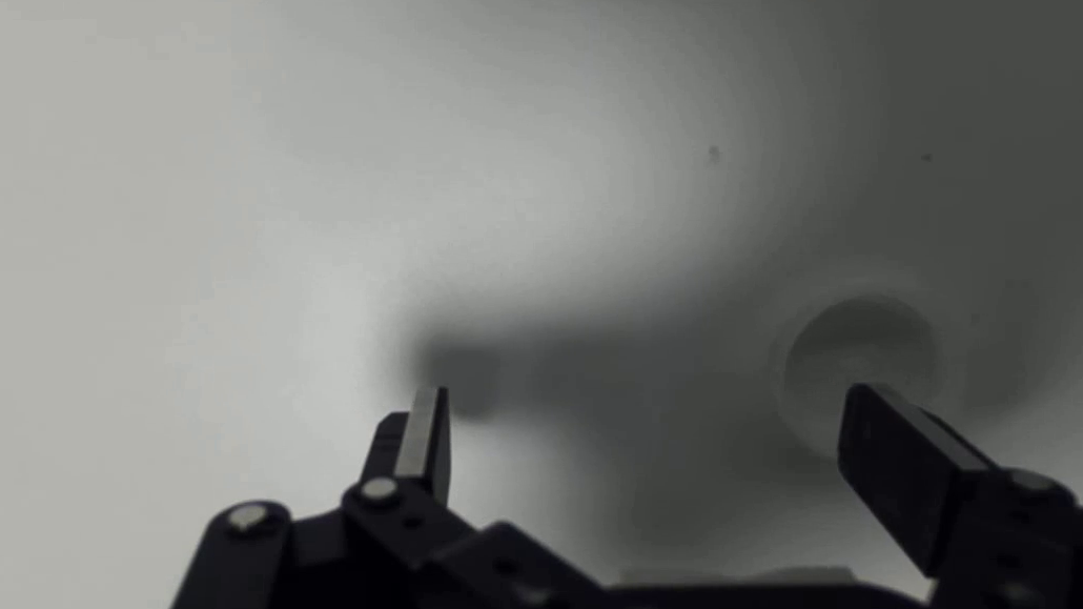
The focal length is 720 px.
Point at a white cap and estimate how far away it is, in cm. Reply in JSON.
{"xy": [863, 345], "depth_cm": 16.5}
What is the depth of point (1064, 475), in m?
0.168
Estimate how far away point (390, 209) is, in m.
0.167
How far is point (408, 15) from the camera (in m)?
0.157
